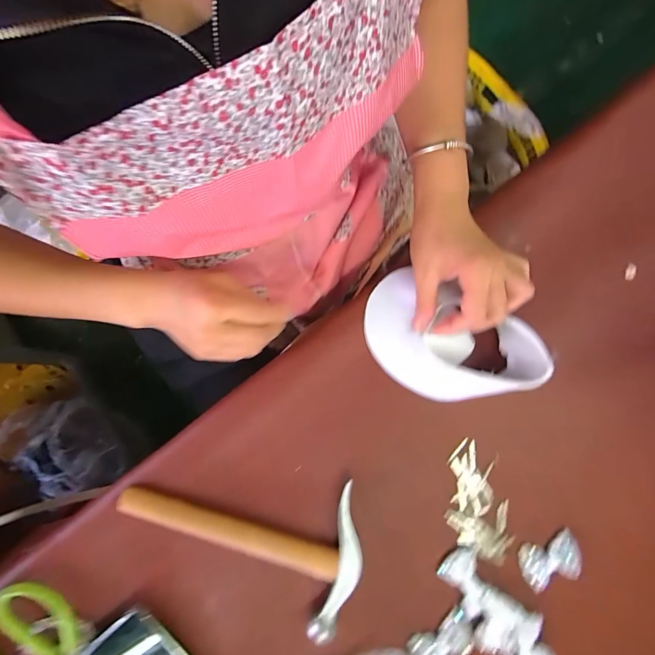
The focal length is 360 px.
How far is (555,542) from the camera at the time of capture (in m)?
0.36

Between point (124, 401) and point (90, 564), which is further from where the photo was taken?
point (124, 401)

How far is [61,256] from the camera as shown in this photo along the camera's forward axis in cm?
33.6

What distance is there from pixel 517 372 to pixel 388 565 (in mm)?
238

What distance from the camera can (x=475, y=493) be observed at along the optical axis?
14.69 inches

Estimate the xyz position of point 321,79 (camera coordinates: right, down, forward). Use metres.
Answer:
(-0.004, -0.151, 0.219)

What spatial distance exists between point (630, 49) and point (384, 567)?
5.946 ft

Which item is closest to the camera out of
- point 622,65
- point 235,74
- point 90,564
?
point 235,74

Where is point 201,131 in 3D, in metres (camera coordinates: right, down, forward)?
(-0.070, -0.109, 0.200)

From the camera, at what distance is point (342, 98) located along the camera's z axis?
0.810ft

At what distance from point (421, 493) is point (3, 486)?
0.66 meters

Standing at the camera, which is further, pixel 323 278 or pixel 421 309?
pixel 323 278

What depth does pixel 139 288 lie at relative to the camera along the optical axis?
325mm

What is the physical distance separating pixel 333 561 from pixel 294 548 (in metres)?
0.04

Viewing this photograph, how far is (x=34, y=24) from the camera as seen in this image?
146 millimetres

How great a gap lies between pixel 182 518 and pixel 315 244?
32.3 centimetres

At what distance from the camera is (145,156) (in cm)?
20.2

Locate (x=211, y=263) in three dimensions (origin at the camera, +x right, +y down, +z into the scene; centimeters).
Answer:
(-12.7, -7.0, 39.4)

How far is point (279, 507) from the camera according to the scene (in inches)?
14.23

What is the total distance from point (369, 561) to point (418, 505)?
0.07 m

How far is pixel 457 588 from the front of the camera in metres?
0.35

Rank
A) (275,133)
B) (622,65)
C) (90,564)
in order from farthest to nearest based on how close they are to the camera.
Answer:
1. (622,65)
2. (90,564)
3. (275,133)

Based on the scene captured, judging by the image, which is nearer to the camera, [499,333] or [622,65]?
[499,333]
